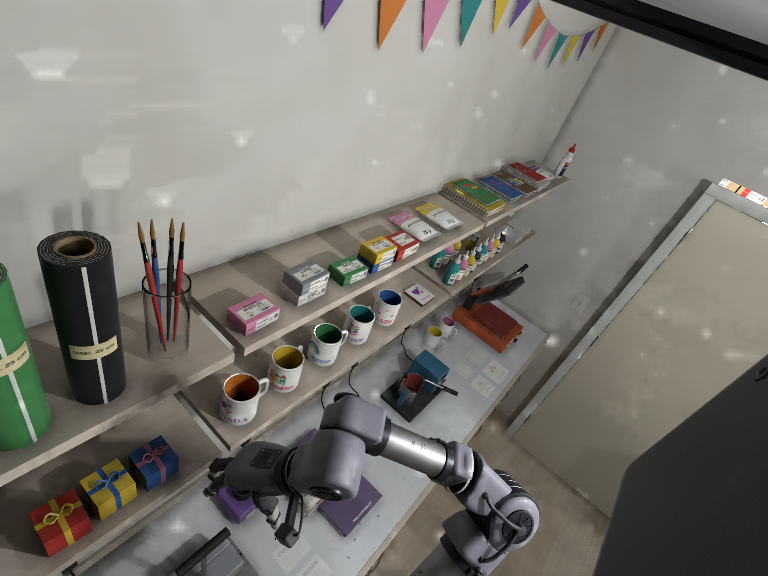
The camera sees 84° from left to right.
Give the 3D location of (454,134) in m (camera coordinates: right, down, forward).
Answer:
(0.230, -0.500, 1.383)

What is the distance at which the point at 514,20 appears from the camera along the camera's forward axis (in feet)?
4.035

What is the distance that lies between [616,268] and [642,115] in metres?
0.793

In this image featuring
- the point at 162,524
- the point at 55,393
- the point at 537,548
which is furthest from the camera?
the point at 537,548

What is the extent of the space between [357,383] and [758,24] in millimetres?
1810

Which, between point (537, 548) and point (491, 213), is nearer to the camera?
point (491, 213)

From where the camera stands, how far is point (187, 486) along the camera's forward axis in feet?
4.584

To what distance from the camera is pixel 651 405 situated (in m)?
2.408

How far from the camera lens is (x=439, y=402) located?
6.696 ft

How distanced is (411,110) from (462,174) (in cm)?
57.0

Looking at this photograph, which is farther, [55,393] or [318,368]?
[318,368]

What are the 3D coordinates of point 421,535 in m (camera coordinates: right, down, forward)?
(0.210, 1.389, 2.384)

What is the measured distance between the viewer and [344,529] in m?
1.449

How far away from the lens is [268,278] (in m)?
0.911

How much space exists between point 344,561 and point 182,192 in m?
1.279

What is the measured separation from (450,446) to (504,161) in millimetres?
1578

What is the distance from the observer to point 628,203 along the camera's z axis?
2231 millimetres

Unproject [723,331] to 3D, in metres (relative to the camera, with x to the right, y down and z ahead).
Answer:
(1.660, 0.213, 2.077)

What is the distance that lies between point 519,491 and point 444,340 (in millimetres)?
1754

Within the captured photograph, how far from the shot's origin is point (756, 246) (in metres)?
1.892

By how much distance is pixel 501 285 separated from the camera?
97.49 inches

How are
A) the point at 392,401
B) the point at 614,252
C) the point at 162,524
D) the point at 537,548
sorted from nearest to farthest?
the point at 162,524, the point at 392,401, the point at 614,252, the point at 537,548

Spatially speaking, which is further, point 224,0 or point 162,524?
point 162,524
